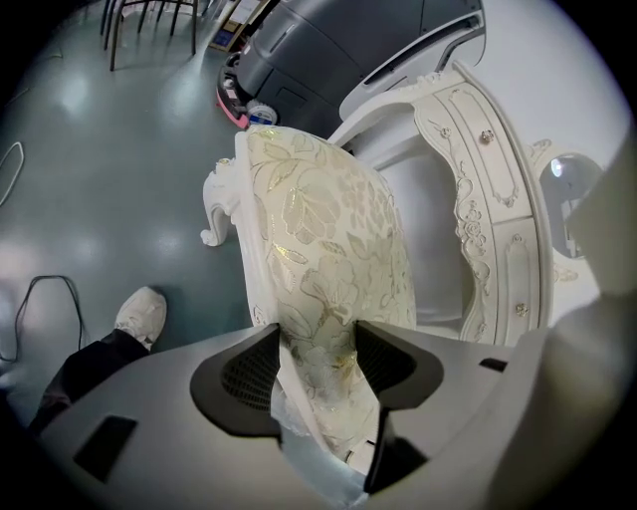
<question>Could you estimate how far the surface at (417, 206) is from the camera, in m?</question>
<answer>roughly 0.704 metres</answer>
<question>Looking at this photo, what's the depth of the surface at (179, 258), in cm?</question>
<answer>roughly 33.1 centimetres</answer>
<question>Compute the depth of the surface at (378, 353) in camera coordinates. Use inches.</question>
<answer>roughly 2.6 inches</answer>
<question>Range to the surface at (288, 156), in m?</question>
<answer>roughly 0.097 metres</answer>
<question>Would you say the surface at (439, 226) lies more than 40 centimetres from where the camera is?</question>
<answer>yes</answer>
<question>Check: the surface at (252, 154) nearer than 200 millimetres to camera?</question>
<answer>yes</answer>
